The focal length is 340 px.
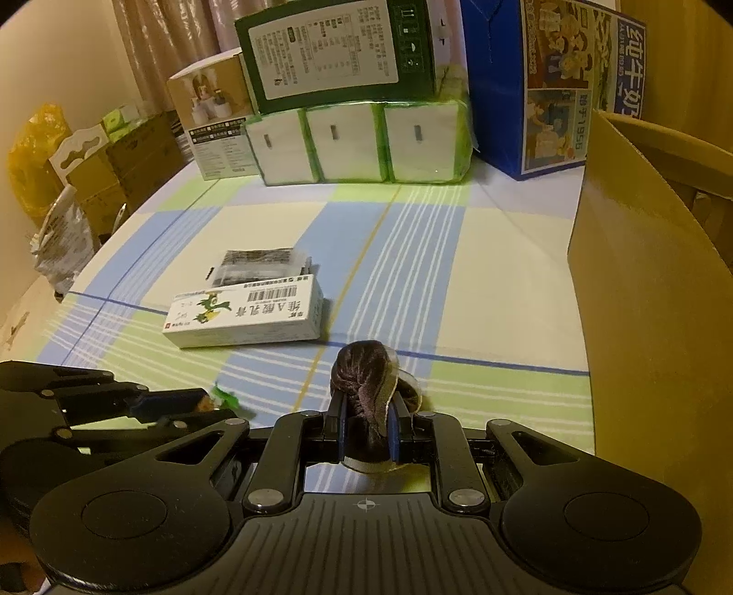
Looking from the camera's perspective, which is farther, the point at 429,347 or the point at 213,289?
the point at 213,289

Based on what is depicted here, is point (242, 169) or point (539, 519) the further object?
point (242, 169)

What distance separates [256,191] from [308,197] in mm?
86

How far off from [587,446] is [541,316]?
0.323ft

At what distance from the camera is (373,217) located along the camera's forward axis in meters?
0.326

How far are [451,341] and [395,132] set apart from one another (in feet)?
0.748

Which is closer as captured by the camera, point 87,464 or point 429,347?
point 87,464

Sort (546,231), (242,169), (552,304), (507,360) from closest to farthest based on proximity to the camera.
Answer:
(507,360), (552,304), (546,231), (242,169)

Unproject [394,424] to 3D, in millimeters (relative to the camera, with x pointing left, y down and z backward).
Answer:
(-9, 34, -106)

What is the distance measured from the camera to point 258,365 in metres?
0.232

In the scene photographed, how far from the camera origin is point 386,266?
0.910 feet

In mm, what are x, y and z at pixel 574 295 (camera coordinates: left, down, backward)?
(-159, -17, -227)

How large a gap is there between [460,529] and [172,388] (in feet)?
0.796

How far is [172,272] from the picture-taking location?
0.328m

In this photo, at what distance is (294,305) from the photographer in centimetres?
22.6

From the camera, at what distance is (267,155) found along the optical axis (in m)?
0.375

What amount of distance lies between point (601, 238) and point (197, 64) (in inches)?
20.66

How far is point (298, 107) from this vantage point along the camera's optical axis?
322mm

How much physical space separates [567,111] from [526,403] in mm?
334

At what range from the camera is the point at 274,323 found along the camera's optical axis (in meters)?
0.223

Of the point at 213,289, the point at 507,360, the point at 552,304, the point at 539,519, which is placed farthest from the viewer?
the point at 213,289

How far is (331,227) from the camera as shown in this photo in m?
0.326

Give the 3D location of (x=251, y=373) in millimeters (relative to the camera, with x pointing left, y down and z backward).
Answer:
(80, 39, -229)
